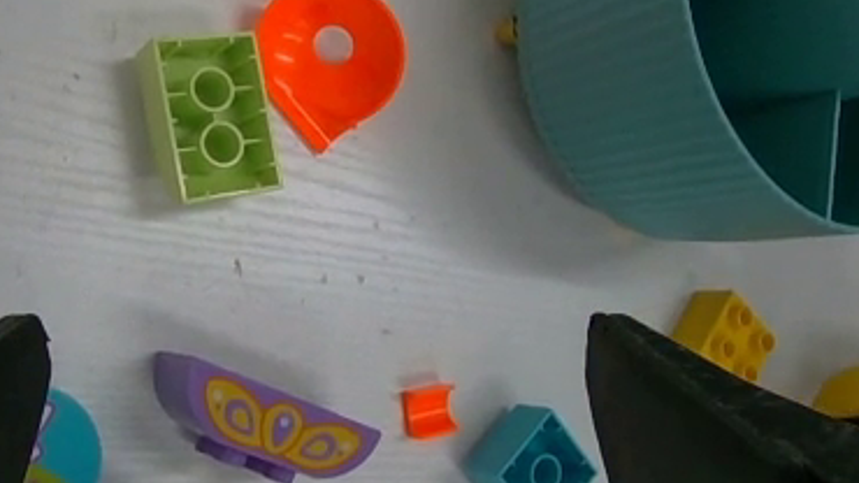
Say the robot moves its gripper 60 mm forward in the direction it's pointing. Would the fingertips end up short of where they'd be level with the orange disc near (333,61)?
Yes
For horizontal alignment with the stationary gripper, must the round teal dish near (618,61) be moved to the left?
Yes
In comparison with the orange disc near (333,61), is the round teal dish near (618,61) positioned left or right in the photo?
Right
